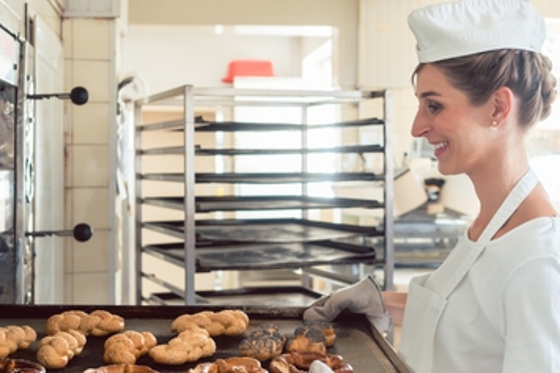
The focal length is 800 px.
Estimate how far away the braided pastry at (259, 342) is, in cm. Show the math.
Edge pixels: (240, 342), (285, 342)
Real span ≈ 8.8 cm
Span in the image = 285 - 240 = 45 px
Distance = focal length * real span / span in the image = 800 * 8.8 / 45 = 156.4 cm
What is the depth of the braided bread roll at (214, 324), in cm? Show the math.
Edge pixels: (171, 323), (248, 322)
Real span ≈ 16.9 cm
Span in the image = sqrt((248 - 171)^2 + (323 - 322)^2) = 77 px
Distance = focal length * real span / span in the image = 800 * 16.9 / 77 = 175.6 cm
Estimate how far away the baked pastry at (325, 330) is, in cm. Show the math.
Edge pixels: (309, 321), (333, 345)
Real span ≈ 7.4 cm
Span in the image = sqrt((333 - 309)^2 + (345 - 321)^2) = 34 px
Distance = focal length * real span / span in the image = 800 * 7.4 / 34 = 174.1 cm
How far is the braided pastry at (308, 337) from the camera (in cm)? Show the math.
Edge pixels: (286, 346), (326, 346)
Real span ≈ 8.1 cm
Span in the image = 326 - 286 = 40 px
Distance = focal length * real span / span in the image = 800 * 8.1 / 40 = 162.0 cm
